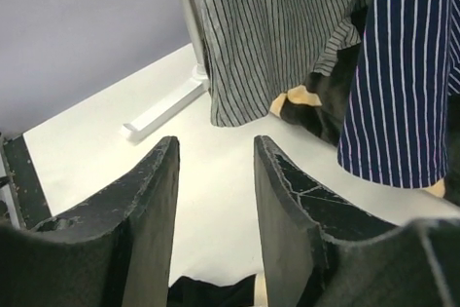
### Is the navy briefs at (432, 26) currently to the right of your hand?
yes

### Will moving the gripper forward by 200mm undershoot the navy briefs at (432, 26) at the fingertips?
no

